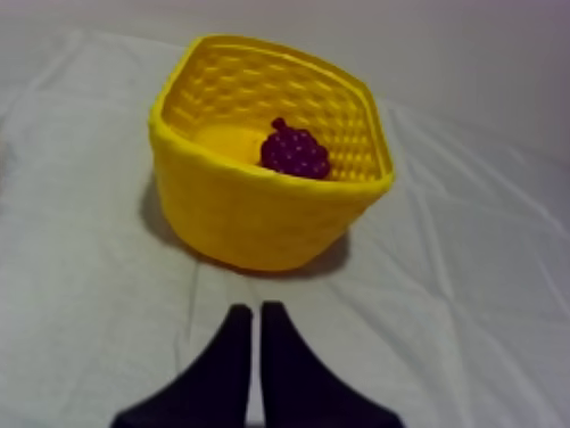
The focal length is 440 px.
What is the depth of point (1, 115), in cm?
39.6
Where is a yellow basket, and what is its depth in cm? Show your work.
Pixel: (259, 217)
Edges: (156, 103), (365, 208)
Apparent span = √((365 - 156)² + (208 - 103)²) = 234 px
True span ≈ 16.1 cm
Distance = focal length · true span / apparent span = 440 · 16.1 / 234 = 30.3 cm
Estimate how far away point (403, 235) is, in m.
0.437
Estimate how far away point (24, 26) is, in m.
0.535
